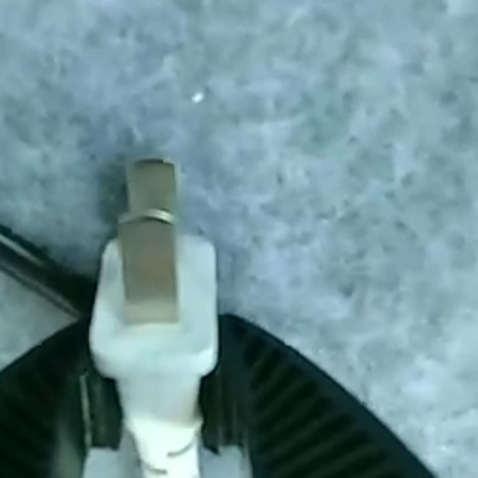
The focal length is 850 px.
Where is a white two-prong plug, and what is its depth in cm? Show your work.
Location: (150, 296)
Opposite edges: (90, 341), (217, 341)
Span in the image = 217 - 90 = 127 px
True span ≈ 1.6 cm
Depth = focal length × true span / span in the image = 850 × 1.6 / 127 = 10.7 cm
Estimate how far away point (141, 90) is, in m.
0.119
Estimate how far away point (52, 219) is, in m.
0.129
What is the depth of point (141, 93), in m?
0.119
